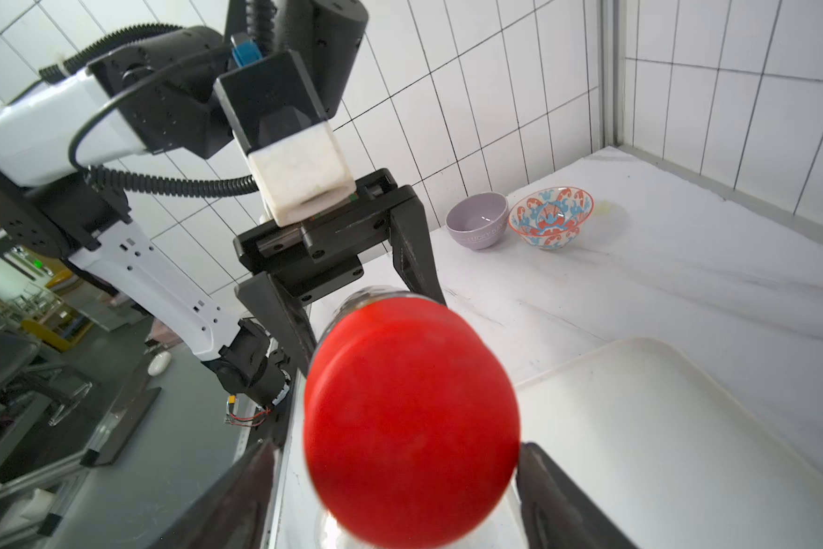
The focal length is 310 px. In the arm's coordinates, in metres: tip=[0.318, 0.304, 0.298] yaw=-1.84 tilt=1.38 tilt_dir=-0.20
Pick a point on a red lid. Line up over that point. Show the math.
Red lid: pixel (411, 418)
Going straight down, the gripper lands at: (394, 460)
Gap right in the image ≈ 0.012 m
Gap up in the image ≈ 0.000 m
Image right, in the arm's axes = (cos(yaw), sin(yaw)) = (cos(-1.84), sin(-1.84)) = (-0.266, -0.964)
Image up, in the arm's axes = (-sin(yaw), cos(yaw)) = (0.964, -0.266)
Move = gap right × image right + gap up × image up = 0.012 × (-0.266, -0.964) + 0.000 × (0.964, -0.266) = (-0.003, -0.012) m
Goal = tip + move = (0.318, 0.304) + (-0.003, -0.012) = (0.315, 0.292) m
Distance to move = √((-0.003)² + (-0.012)²) = 0.012 m
Lined up already (within 0.02 m)? 0.012 < 0.02, so yes
